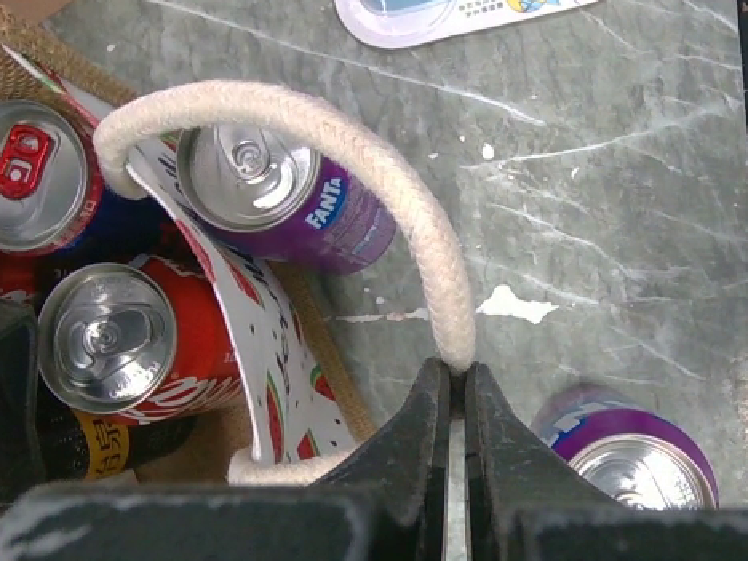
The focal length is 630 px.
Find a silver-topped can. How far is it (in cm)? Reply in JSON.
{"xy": [34, 197], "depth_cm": 20.7}
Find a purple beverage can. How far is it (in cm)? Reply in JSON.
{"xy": [635, 456], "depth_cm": 20.2}
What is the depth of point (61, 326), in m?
0.222
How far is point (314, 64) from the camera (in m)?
0.342
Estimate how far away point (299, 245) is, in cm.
23.7
